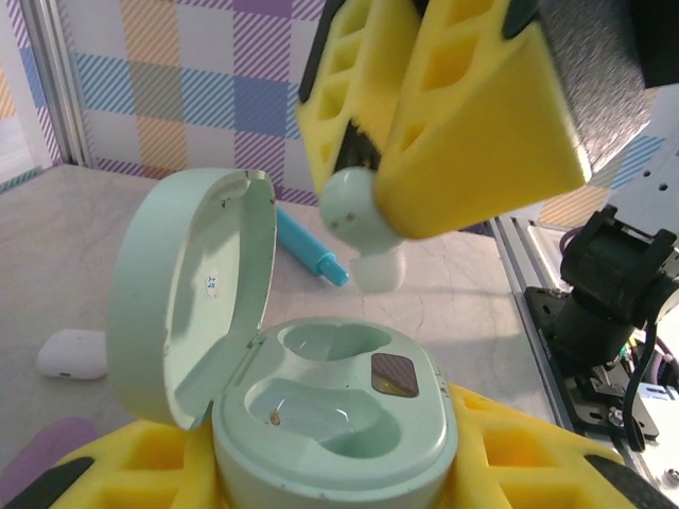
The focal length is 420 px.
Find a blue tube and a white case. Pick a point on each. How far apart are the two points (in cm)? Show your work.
Blue tube: pixel (313, 249), depth: about 49.6 cm
White case: pixel (72, 353), depth: about 33.9 cm
Difference in the image plane: about 21.0 cm
Depth difference = 49.6 - 33.9 = 15.7 cm
Distance = sqrt(difference in the image plane^2 + depth difference^2) = sqrt(21.0^2 + 15.7^2) = 26.2 cm
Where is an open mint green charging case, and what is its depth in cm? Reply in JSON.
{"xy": [331, 416], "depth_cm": 6.7}
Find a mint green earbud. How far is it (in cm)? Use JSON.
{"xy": [359, 225], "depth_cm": 7.9}
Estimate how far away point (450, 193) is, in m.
0.077
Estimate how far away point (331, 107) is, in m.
0.105
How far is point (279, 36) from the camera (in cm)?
61.3
